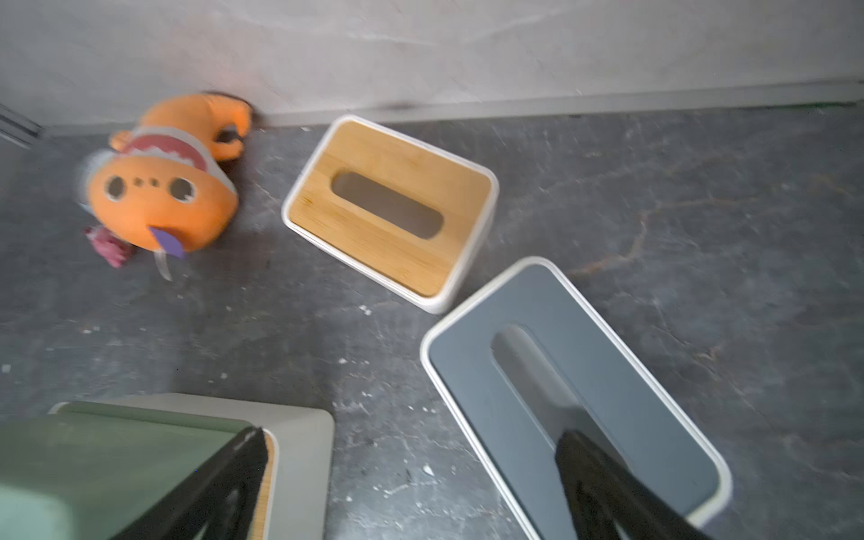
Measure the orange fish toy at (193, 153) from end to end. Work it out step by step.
Actual size ≈ 21.5 cm
Edge pixels: (117, 235), (243, 101)
Size in the image = √((243 − 117)² + (235 − 101)²) = 184 px
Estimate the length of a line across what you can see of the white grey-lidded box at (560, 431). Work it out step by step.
Actual size ≈ 12.7 cm
Edge pixels: (496, 485), (642, 364)
Size in the image = √((642 − 496)² + (485 − 364)²) = 190 px
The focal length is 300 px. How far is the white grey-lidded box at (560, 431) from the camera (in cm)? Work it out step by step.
Distance from the camera = focal length × actual size / size in the image = 300 × 12.7 / 190 = 20.1 cm
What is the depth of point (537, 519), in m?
0.20
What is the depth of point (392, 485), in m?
0.27
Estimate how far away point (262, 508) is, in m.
0.20
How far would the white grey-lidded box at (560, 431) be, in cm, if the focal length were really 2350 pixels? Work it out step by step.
Distance from the camera = focal length × actual size / size in the image = 2350 × 12.7 / 190 = 157.1 cm
